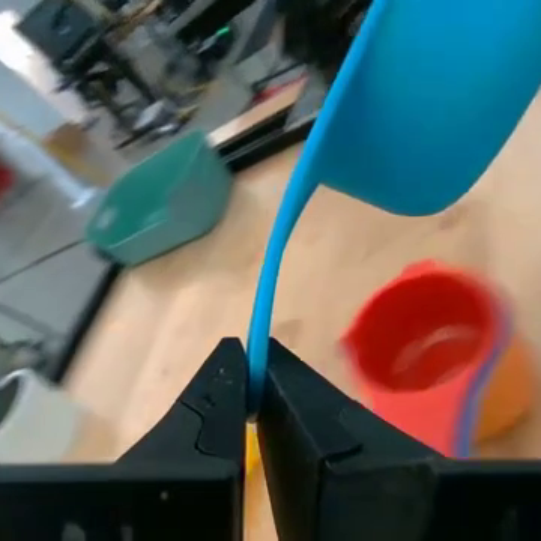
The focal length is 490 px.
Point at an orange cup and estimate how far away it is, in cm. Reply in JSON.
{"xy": [436, 350], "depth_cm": 27.6}
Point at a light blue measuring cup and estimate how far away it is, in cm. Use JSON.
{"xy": [447, 62], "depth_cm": 10.2}
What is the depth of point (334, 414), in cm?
6.8
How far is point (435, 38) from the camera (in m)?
0.100
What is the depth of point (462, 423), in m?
0.204
